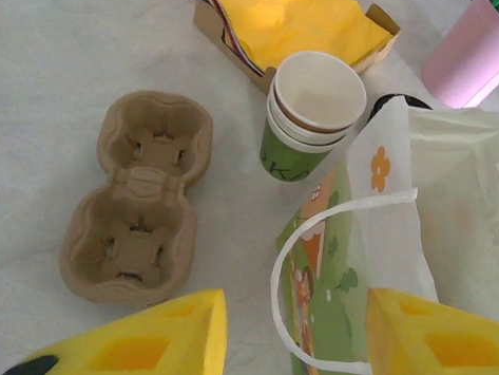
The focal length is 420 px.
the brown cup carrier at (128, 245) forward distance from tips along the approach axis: 25cm.
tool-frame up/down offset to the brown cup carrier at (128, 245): 18cm down.
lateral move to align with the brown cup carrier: 16cm to the left.
